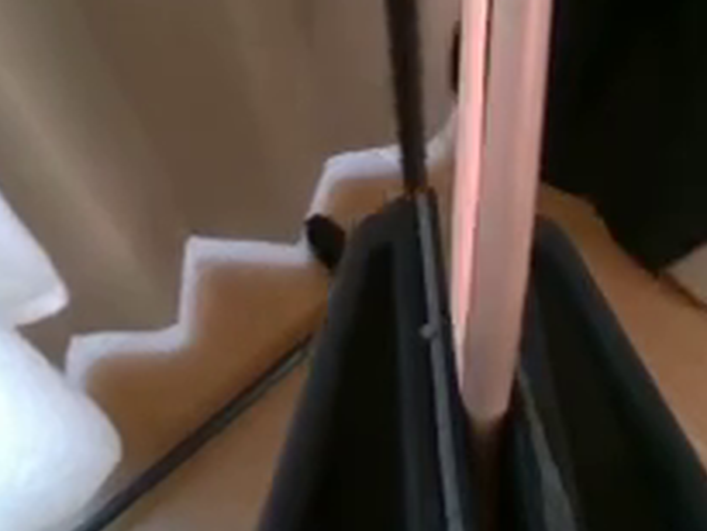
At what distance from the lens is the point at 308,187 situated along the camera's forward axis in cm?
131.4

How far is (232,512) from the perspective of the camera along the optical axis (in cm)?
119.7

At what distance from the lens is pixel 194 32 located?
1002mm

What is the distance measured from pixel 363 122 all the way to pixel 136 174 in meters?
0.331

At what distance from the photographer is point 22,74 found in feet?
2.709

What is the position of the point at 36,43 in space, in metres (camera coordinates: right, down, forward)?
(-0.238, -0.169, 0.858)

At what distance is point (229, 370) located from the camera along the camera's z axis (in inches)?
50.42

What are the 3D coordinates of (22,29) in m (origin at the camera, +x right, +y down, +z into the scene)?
(-0.240, -0.173, 0.828)

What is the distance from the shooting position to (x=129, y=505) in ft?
3.962

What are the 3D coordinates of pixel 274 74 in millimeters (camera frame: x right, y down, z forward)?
(-75, -190, 1122)

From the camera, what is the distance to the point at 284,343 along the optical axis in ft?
4.224

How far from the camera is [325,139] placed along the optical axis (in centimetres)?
134.0

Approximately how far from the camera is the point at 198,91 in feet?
3.525
